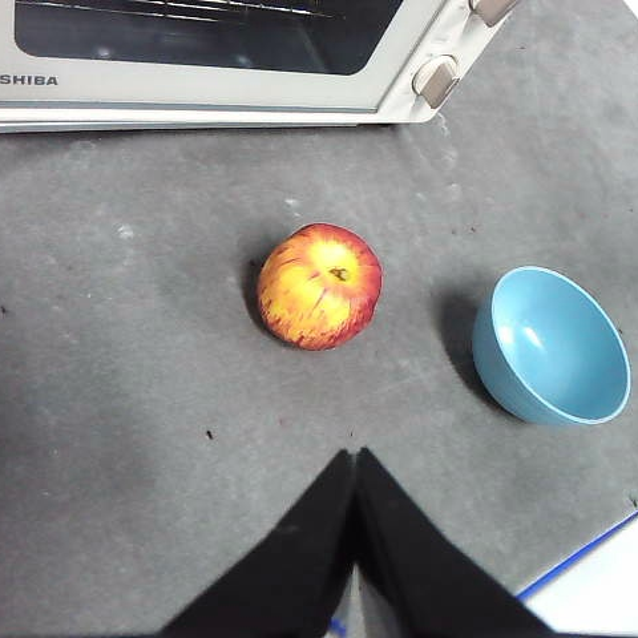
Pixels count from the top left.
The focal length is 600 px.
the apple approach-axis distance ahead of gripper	22.9 cm
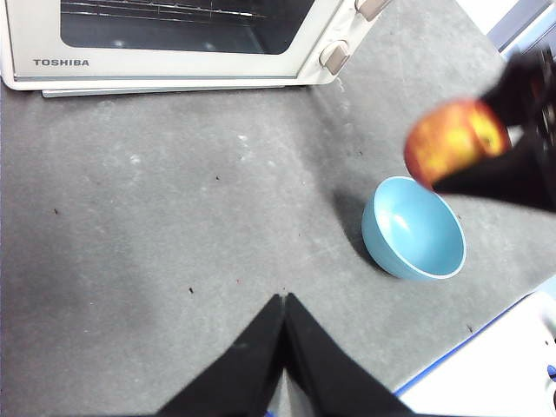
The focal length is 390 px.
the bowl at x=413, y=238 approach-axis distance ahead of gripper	33.2 cm
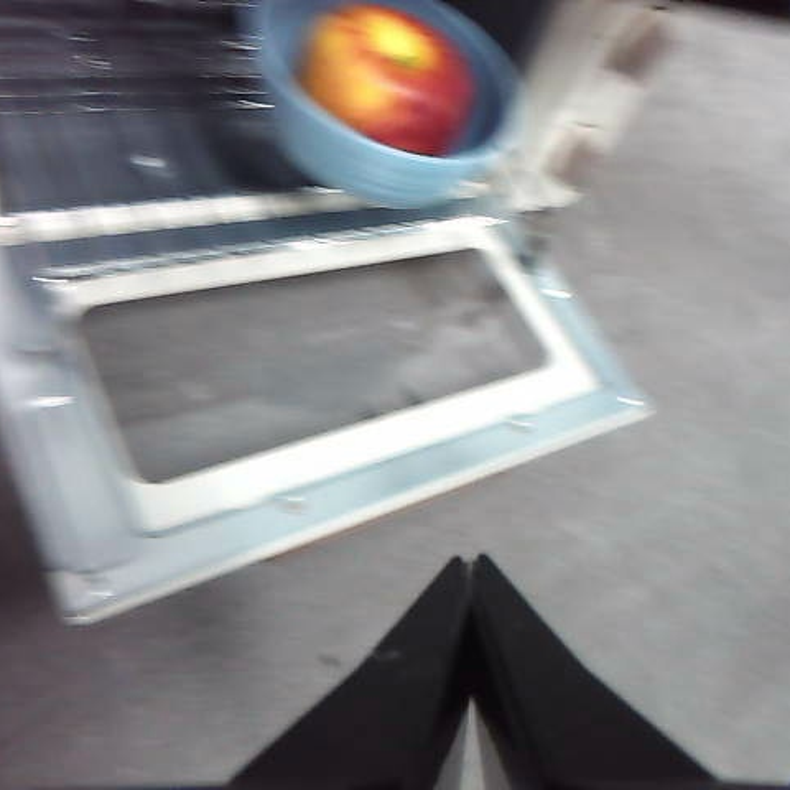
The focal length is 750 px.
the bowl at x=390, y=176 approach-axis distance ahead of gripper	26.2 cm
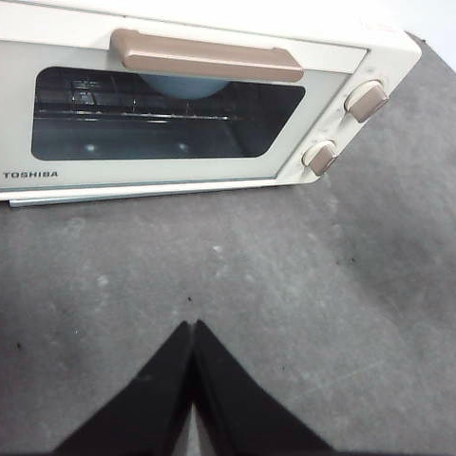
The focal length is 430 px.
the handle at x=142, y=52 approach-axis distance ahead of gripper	17.9 cm
